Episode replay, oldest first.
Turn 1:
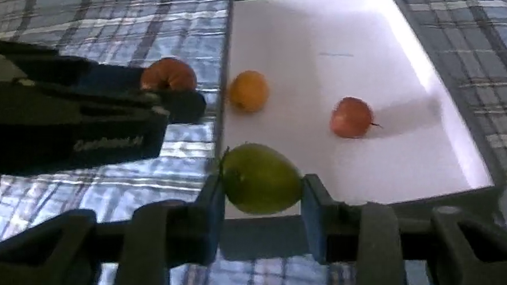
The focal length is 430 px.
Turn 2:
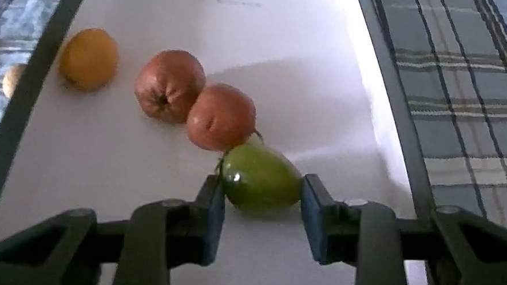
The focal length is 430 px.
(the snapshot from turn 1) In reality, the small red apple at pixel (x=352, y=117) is 33 millimetres wide.
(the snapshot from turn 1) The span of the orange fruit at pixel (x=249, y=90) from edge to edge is 33 millimetres.
